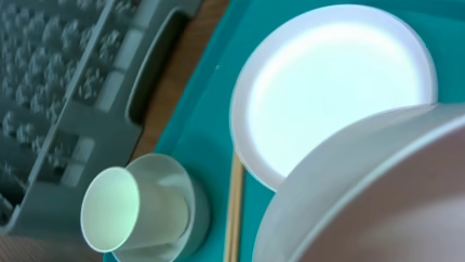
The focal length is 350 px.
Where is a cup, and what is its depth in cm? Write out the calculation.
Location: (134, 212)
Endpoints: (81, 209), (187, 209)
Size in pixels = 187 - 81 = 106 px
Real size ≈ 10.0 cm
Distance from the camera = focal length × real size / size in pixels = 350 × 10.0 / 106 = 33.0 cm
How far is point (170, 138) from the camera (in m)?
0.411
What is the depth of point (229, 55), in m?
0.404
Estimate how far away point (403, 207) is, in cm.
14.7
